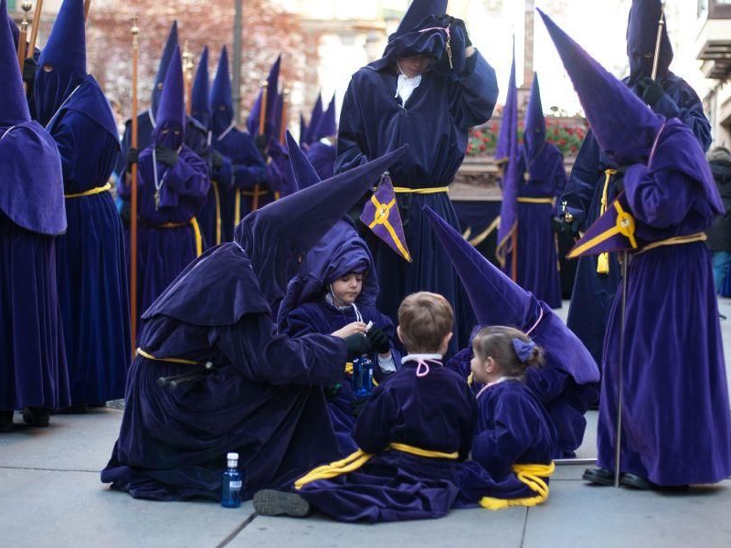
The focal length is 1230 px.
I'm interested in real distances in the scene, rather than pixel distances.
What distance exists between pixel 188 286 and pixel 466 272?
55.0 inches

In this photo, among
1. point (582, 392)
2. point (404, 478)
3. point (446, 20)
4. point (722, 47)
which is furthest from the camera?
point (722, 47)

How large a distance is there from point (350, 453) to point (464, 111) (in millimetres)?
2535

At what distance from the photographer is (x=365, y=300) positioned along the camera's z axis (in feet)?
22.1

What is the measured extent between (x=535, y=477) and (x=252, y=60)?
1392 inches

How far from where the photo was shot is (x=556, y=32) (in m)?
5.41

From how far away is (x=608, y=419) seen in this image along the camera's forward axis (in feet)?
18.6

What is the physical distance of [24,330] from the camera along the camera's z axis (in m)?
7.28

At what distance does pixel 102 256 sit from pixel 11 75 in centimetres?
161

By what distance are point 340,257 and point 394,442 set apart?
1516mm

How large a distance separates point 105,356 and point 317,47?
1544 inches

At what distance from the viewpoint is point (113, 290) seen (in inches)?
331

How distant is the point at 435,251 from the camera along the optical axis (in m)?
7.40

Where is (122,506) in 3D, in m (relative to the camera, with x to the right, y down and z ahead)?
(-1.07, 1.02, 5.43)

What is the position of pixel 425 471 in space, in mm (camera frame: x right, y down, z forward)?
(257, 848, 5294)

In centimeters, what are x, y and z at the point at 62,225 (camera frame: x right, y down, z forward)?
(-185, -30, 754)

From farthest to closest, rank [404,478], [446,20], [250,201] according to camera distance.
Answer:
[250,201], [446,20], [404,478]

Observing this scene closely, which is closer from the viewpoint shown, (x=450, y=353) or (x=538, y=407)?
(x=538, y=407)

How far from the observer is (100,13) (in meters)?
39.0

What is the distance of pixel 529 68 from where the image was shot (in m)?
17.2

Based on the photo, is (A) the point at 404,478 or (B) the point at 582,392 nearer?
(A) the point at 404,478

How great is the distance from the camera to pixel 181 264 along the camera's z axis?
11.1 meters

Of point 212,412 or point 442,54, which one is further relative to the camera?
point 442,54
